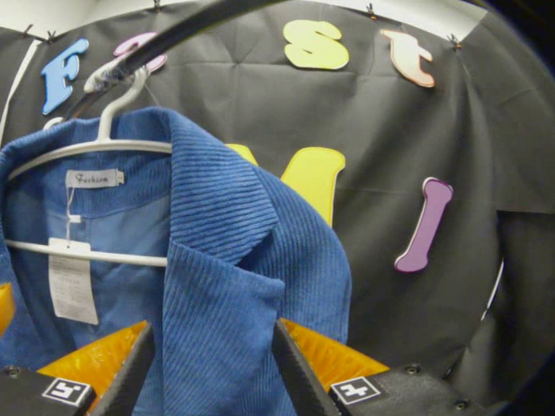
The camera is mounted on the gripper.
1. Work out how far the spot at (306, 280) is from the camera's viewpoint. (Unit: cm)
16.3
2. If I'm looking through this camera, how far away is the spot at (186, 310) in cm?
15.0
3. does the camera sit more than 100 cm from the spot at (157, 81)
Nope
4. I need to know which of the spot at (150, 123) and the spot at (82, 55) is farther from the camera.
spot at (82, 55)
